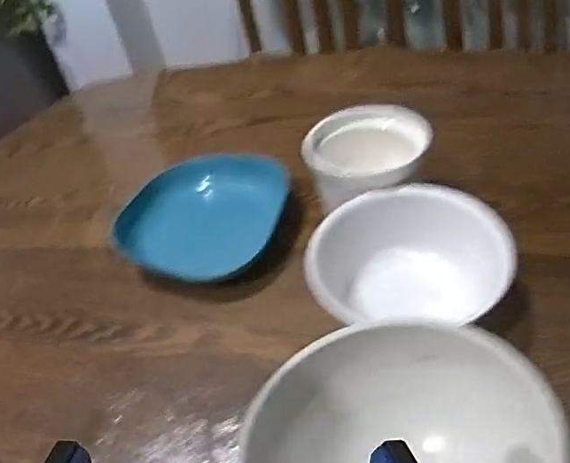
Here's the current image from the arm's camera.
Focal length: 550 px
Looking through the camera, the big bowl seen at x=474, y=441 is about 24 cm away.
From the lens, point x=151, y=3 is about 144 cm away.
distance from the big bowl seen at x=474, y=441 to point x=330, y=37 is roughly 111 cm
The range offset of point x=330, y=37 beyond point x=409, y=377 is 95 cm.
Depth comparison of point x=418, y=128 and point x=261, y=148: the farther is point x=261, y=148.
The photo places point x=495, y=274 at a depth of 29 cm.
